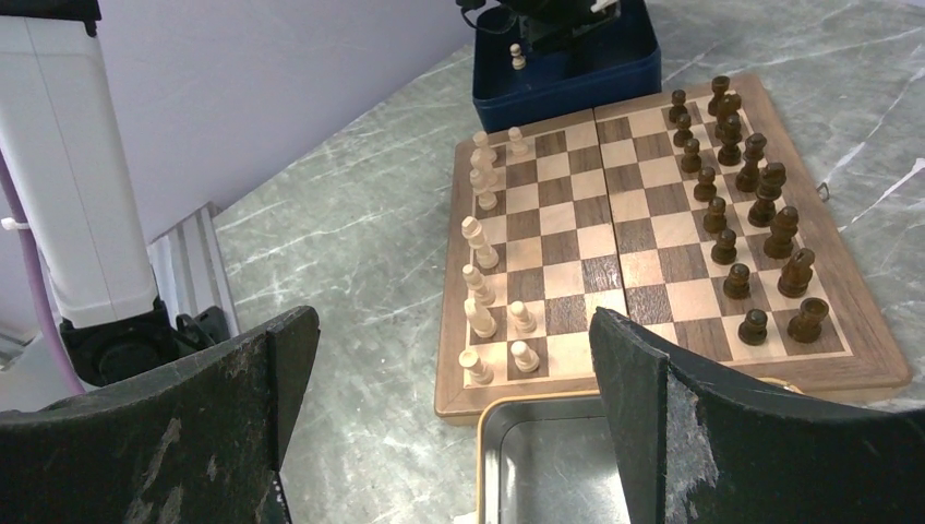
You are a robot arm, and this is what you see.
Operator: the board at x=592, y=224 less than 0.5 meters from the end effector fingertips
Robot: Yes.
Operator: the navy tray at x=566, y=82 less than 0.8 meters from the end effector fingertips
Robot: Yes.
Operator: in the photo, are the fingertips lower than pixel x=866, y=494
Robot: No.
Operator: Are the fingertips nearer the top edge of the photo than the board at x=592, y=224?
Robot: No.
